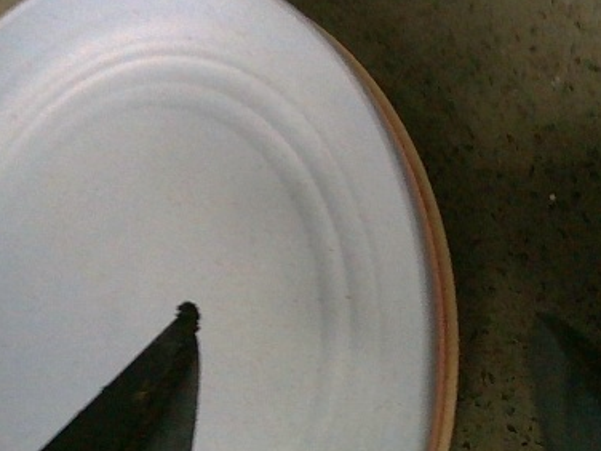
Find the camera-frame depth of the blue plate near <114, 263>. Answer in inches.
Roughly 8.3 inches.
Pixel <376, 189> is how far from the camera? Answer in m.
Roughly 0.155 metres.
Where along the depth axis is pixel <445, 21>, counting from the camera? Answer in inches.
Roughly 7.2 inches.
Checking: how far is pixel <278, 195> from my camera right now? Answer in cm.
Roughly 18.4 centimetres.
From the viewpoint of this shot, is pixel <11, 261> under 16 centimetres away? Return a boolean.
False
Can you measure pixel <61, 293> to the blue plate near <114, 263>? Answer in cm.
Roughly 2.5 centimetres.
